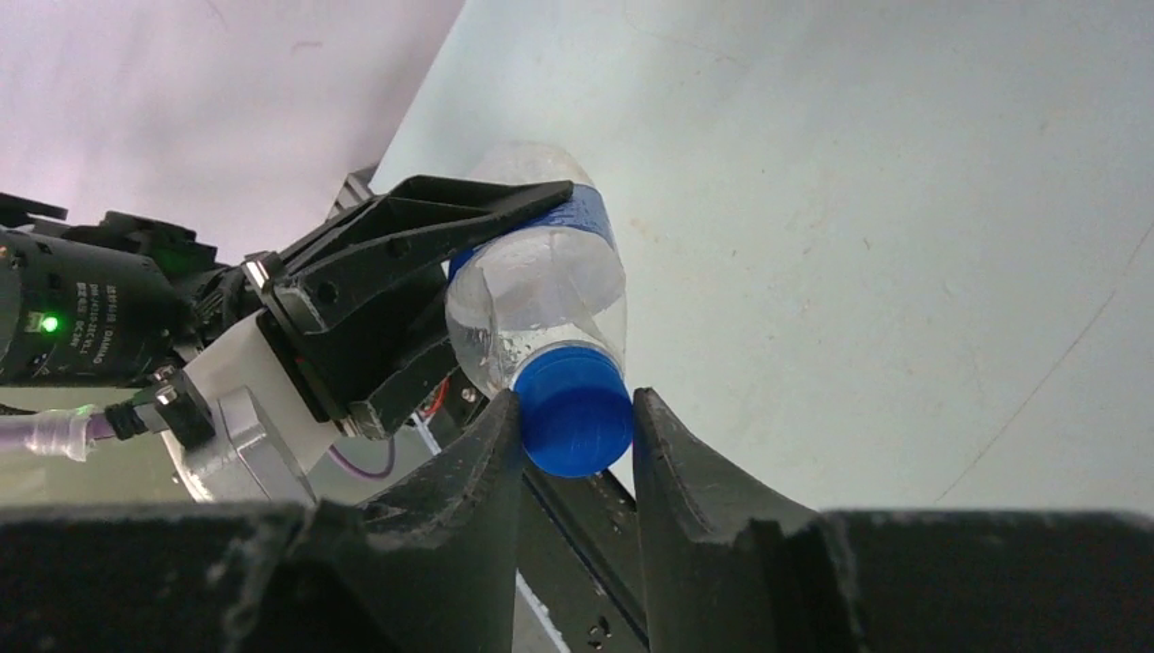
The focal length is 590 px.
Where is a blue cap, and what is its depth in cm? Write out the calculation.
Location: (570, 387)
Endpoints: (564, 348), (586, 475)
Apparent size = √((586 - 564)² + (475 - 348)²) = 129 px
True size ≈ 3.1 cm
Depth = focal length · true size / apparent size = 590 · 3.1 / 129 = 14.2 cm
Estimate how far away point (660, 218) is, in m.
0.468
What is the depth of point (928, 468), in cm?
33.2
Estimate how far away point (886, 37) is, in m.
0.383
